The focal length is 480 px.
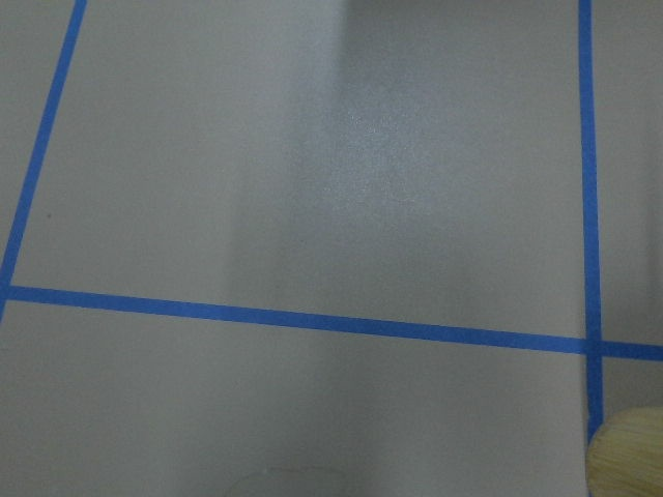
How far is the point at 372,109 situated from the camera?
35.6cm

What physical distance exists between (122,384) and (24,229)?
13.5cm

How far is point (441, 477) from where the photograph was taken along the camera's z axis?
0.30m

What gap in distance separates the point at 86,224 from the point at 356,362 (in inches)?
8.42

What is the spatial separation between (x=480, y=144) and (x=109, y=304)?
0.930ft

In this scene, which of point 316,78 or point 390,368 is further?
point 316,78

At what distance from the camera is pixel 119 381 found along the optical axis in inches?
12.37

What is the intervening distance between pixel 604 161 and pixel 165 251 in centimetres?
31.7

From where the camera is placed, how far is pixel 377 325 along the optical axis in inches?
12.53

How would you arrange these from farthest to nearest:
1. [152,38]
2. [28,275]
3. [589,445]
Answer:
[152,38], [28,275], [589,445]

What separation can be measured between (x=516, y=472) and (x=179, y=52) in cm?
38.0

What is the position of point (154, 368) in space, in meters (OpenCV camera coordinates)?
(-0.117, 0.080, 0.316)

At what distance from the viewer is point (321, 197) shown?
0.34 m

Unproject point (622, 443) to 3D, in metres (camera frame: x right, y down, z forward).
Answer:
(0.163, 0.111, 0.269)

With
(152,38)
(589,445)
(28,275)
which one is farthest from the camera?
(152,38)

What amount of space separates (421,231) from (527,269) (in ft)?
0.25

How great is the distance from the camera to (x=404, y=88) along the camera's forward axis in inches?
14.14

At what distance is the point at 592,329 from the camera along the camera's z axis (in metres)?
0.31

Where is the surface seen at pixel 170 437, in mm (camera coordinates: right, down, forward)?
(-103, 122, 305)

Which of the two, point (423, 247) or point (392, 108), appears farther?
point (392, 108)

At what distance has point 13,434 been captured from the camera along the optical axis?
308 millimetres

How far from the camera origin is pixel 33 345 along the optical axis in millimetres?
322

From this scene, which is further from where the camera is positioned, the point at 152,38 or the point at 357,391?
the point at 152,38
